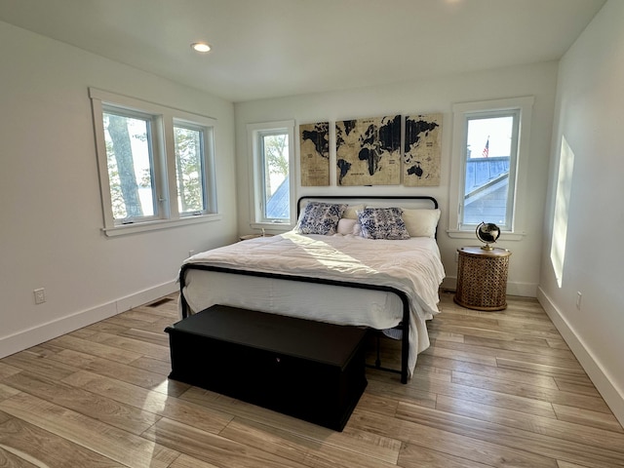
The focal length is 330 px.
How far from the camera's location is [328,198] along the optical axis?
4305mm

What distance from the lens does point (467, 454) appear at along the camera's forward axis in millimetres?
1508

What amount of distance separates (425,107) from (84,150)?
3459mm

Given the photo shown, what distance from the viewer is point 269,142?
4.71 m

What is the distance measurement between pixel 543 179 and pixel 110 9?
404cm

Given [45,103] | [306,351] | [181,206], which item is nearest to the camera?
[306,351]

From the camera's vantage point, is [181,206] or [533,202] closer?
[533,202]

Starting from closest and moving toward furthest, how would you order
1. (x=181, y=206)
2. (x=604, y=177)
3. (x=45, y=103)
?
(x=604, y=177)
(x=45, y=103)
(x=181, y=206)

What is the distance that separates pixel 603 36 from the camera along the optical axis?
7.34 feet

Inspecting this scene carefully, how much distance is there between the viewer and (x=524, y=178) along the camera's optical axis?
11.4ft

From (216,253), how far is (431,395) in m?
1.80

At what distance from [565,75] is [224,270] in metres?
3.44

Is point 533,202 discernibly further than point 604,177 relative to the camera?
Yes

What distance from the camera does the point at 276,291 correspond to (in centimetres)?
228

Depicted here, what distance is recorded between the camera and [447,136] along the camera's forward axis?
3.71 meters

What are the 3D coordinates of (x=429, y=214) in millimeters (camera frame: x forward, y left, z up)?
(3633, -1289, 209)

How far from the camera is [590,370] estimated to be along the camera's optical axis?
6.88 ft

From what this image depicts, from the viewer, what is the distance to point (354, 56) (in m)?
3.04

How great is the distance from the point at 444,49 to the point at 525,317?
2539 millimetres

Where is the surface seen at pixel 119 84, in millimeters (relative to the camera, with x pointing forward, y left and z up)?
(3170, 1844, 1433)

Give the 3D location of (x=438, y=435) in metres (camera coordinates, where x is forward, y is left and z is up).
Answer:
(1.63, -0.62, -0.99)

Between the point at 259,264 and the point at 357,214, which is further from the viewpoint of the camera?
the point at 357,214

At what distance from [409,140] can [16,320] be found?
402 cm
